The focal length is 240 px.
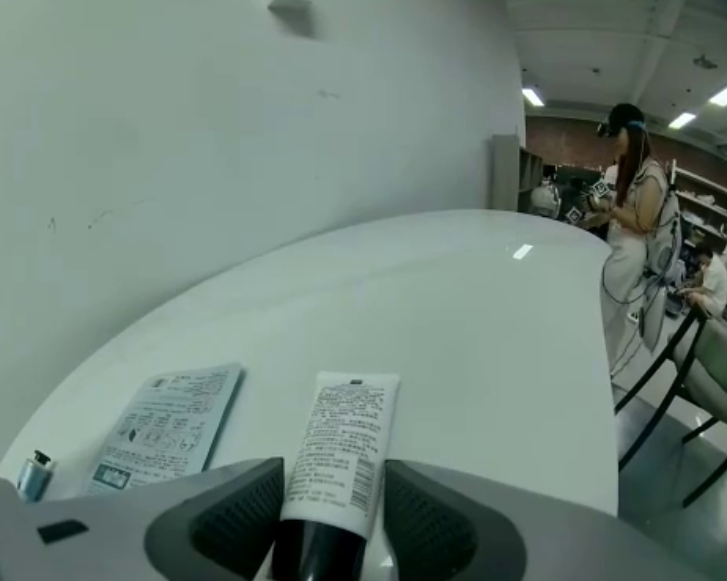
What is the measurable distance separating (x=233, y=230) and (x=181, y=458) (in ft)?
1.39

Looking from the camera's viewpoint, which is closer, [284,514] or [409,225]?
[284,514]

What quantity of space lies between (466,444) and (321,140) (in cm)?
61.0

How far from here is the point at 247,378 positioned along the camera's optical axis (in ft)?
0.53

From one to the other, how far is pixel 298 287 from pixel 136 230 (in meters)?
0.31

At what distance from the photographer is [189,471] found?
90 millimetres

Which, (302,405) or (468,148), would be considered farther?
(468,148)

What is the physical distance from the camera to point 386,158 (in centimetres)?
66.9

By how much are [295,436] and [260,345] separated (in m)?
0.11

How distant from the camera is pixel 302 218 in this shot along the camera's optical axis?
1.749ft

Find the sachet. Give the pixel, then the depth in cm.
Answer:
[167, 427], 11.7 cm

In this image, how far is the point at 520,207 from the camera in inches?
47.54

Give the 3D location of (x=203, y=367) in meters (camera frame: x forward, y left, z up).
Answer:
(0.177, 0.143, -0.064)

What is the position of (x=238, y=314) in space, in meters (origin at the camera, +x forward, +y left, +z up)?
(0.260, 0.149, -0.024)

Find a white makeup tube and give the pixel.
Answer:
[340,457]

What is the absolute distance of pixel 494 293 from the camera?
0.25 m

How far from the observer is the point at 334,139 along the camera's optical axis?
54.0 cm

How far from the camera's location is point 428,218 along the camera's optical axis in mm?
614

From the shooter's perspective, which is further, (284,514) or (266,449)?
(266,449)
